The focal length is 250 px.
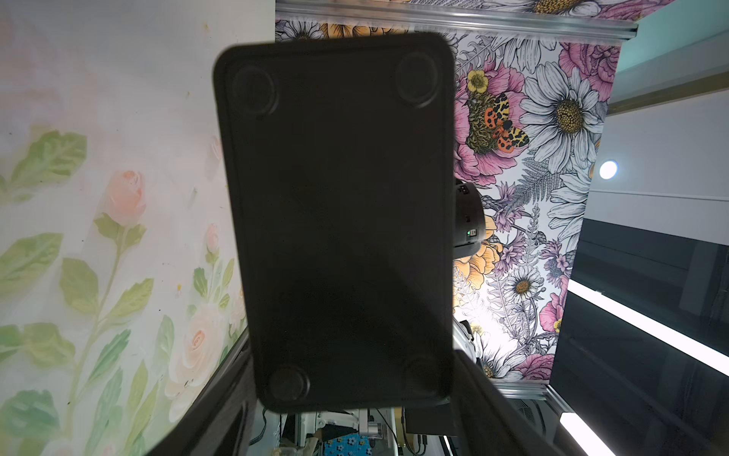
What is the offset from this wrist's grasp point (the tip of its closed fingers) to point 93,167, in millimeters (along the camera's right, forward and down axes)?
(-212, 111, -91)

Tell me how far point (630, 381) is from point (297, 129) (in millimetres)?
2865

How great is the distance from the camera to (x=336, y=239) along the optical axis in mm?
78

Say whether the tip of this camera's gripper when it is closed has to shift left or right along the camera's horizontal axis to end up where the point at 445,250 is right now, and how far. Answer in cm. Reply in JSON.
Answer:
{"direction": "right", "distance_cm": 2.7}

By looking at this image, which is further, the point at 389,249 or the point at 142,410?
the point at 142,410

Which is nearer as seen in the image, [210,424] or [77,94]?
[210,424]

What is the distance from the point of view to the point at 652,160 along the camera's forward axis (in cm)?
159.1

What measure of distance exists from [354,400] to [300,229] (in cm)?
5.9

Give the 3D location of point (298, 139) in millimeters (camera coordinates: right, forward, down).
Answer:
(-16, 72, -21)

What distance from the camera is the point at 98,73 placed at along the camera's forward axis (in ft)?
0.671

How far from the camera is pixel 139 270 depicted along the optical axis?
25.7 centimetres

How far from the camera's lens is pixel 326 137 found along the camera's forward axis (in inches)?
2.82

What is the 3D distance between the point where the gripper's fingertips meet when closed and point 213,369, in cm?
43.5

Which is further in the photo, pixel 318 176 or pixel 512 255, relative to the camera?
pixel 512 255

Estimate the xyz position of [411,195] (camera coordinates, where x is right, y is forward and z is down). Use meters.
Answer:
(0.016, 0.076, -0.007)

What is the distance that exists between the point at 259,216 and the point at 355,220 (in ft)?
0.093

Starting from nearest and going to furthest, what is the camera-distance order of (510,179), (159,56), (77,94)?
1. (77,94)
2. (159,56)
3. (510,179)

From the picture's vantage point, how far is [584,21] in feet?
2.232

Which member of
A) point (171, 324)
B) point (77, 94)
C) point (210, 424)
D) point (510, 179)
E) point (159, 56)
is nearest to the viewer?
point (210, 424)

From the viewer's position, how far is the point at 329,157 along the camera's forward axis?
0.239 ft

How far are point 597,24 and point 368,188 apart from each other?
100.6 centimetres

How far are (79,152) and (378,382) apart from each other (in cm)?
26.2

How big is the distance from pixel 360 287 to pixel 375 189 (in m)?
0.029

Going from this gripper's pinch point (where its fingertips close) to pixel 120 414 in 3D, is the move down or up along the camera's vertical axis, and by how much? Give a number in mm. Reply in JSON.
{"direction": "down", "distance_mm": 122}

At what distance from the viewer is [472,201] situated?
23.2cm

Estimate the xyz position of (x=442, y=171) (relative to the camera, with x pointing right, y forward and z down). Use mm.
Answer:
(25, 74, -13)

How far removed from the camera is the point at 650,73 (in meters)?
1.590
